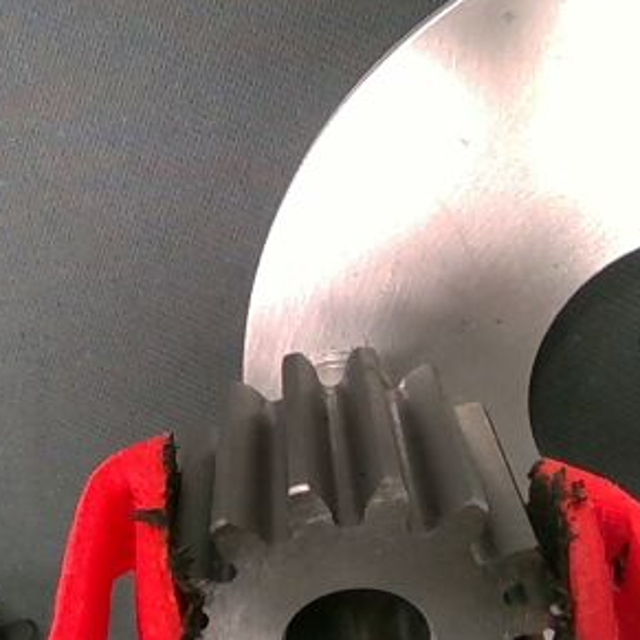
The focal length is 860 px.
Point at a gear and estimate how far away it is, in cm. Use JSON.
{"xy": [359, 625], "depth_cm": 9.1}
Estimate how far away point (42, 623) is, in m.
0.17
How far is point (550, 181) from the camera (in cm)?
12.3
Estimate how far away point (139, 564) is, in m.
0.08
